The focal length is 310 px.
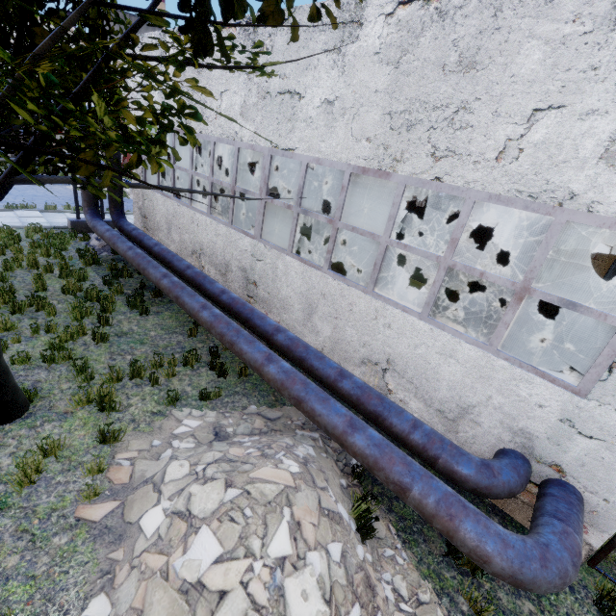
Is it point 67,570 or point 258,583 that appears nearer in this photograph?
point 258,583

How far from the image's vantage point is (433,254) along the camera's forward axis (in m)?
5.76

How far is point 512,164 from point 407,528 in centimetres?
604

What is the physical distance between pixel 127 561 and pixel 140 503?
74cm

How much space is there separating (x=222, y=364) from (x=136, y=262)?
5.17 m

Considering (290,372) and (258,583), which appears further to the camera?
(290,372)

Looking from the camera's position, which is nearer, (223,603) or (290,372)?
(223,603)

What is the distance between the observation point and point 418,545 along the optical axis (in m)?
4.91

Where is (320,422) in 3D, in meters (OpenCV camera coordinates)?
(0.23, 2.02, 5.44)

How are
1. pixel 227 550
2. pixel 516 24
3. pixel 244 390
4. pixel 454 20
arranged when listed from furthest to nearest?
1. pixel 244 390
2. pixel 454 20
3. pixel 516 24
4. pixel 227 550

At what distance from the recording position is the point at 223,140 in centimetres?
925

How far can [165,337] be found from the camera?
8516mm

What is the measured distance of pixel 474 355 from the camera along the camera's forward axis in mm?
5586

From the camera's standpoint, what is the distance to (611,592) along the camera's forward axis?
4.59 m

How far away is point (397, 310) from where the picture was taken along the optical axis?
6.43 m

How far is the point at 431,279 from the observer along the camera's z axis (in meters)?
7.55

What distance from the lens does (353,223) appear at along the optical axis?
13.2m

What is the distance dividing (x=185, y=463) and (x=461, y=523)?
406cm

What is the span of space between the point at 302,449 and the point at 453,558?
9.27ft

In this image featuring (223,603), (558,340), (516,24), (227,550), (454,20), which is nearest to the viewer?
(223,603)

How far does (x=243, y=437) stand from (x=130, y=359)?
3.10 metres

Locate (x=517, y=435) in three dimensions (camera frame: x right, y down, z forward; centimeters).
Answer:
(364, 222, 536)

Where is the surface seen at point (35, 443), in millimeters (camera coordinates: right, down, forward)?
(-4575, 2267, 5164)
